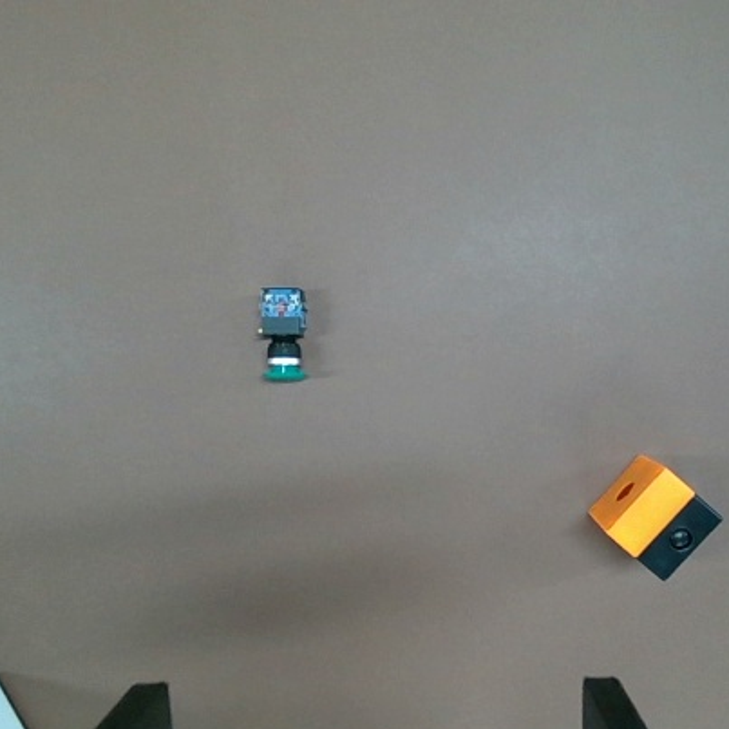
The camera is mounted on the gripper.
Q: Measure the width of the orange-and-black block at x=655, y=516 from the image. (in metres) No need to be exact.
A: 0.09 metres
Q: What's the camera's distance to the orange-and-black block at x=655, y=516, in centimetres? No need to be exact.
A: 56 centimetres
